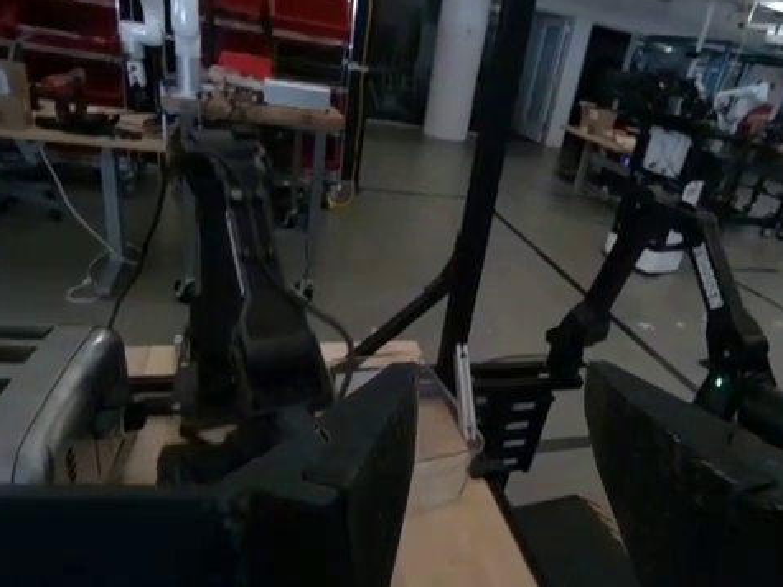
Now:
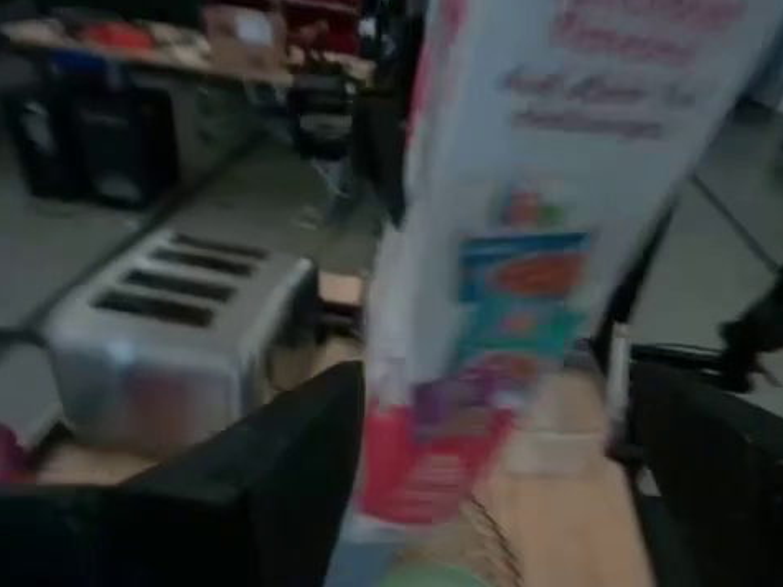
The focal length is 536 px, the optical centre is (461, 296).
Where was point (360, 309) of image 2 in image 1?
[180, 380]
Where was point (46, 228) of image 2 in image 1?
out of view
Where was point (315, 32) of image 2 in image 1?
[69, 81]
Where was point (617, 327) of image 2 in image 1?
[459, 348]
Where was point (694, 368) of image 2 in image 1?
[531, 375]
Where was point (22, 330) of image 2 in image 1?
out of view
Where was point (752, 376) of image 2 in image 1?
[581, 371]
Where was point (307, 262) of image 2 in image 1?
[105, 334]
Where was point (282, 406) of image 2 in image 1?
on the gripper
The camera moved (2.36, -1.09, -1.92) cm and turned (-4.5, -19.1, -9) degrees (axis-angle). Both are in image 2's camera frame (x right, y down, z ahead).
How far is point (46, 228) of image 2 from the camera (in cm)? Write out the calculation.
In image 1: out of view, so can't triangulate
Depth by eye ~ 263.4 cm
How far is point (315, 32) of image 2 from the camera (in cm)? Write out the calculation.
In image 1: (69, 81)
Lens distortion: small
With the camera's turn undone = (69, 81) rotated by (4.5, 19.1, 9) degrees = (322, 28)
Shift in x = 322 - 315 = 7 px, too small to triangulate
Depth by eye ~ 278.8 cm
